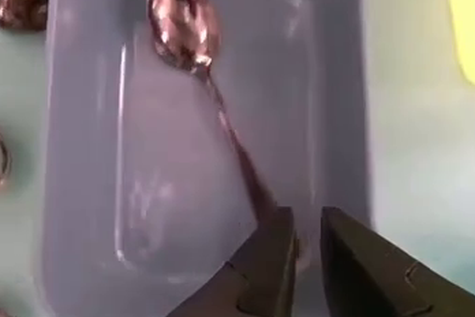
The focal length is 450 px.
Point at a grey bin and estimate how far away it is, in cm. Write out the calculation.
Location: (86, 116)
Endpoints: (49, 109), (365, 126)
Size in pixels = √((365 - 49)² + (126 - 109)²) = 316 px
Actual size ≈ 14.3 cm
Depth = focal length × actual size / size in pixels = 450 × 14.3 / 316 = 20.4 cm
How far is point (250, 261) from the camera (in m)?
0.075
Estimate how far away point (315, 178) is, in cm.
25.7
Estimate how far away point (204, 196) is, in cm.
24.5
